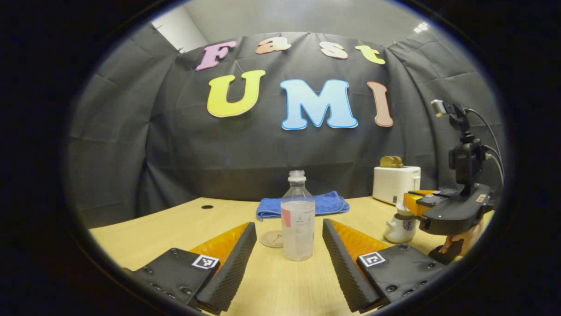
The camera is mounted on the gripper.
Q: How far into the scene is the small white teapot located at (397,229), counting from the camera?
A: The camera is 21.0 centimetres from the small white teapot located at (397,229).
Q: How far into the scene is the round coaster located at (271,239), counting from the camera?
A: The camera is 33.5 centimetres from the round coaster located at (271,239).
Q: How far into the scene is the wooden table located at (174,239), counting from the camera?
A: The camera is 27.1 centimetres from the wooden table located at (174,239).
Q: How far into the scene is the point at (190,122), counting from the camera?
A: The camera is 73.0 centimetres from the point at (190,122).
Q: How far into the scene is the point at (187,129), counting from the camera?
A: The camera is 72.8 centimetres from the point at (187,129).
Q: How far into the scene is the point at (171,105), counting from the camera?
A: The camera is 75.0 centimetres from the point at (171,105).
